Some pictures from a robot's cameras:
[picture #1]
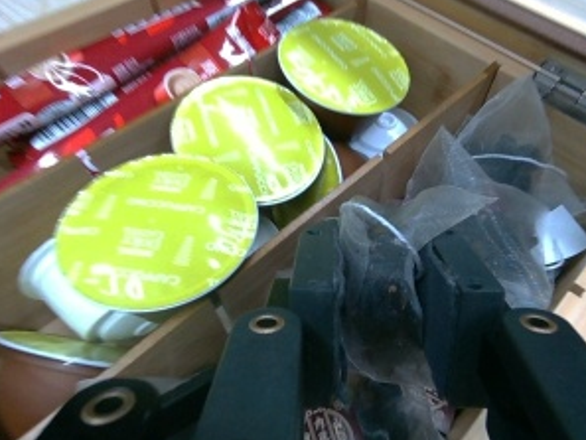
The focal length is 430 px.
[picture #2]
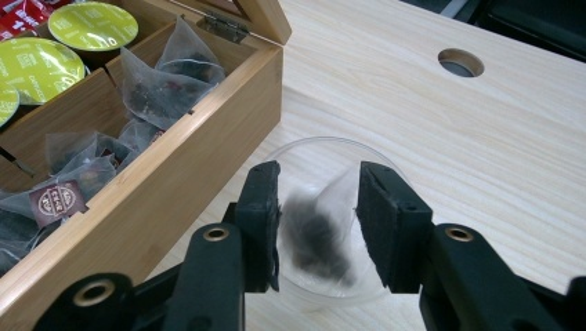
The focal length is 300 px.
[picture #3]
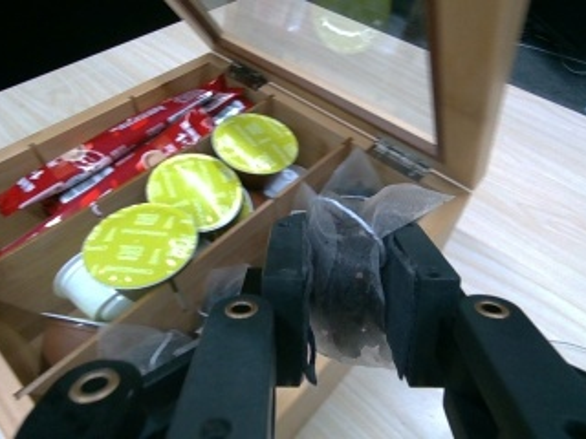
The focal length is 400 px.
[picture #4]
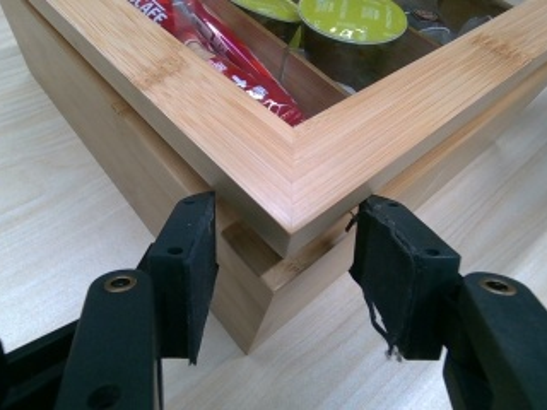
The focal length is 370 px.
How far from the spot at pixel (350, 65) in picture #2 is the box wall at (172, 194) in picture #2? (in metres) ~0.229 m.
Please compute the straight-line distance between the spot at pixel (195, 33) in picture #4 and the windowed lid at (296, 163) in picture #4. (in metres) ~0.102 m.
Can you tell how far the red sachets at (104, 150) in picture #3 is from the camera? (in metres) ~0.240 m.
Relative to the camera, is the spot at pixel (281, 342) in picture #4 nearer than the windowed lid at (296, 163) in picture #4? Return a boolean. False
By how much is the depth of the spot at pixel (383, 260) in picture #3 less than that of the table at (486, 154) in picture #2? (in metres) 0.175 m.
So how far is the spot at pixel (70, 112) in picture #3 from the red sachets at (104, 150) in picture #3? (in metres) ~0.193 m.
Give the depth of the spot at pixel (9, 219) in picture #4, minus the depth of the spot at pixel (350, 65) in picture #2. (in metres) -0.137 m.
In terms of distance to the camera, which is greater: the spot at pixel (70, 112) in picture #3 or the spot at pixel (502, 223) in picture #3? The spot at pixel (70, 112) in picture #3.
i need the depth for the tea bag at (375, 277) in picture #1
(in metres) ~0.088 m.
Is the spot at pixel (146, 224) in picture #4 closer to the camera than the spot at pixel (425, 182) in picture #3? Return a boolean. True
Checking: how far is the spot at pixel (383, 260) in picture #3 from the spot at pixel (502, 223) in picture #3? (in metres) ~0.266 m.
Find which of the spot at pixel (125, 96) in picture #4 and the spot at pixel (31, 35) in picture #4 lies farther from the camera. The spot at pixel (31, 35) in picture #4.
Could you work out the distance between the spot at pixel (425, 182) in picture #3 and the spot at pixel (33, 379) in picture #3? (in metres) ~0.218 m.
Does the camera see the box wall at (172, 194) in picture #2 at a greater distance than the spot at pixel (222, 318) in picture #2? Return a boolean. True
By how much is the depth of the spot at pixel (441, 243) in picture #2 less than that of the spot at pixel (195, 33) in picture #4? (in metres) 0.093 m.
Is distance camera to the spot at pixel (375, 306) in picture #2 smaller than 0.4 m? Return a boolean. True
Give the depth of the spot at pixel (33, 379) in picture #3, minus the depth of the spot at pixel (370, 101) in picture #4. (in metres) 0.073 m.
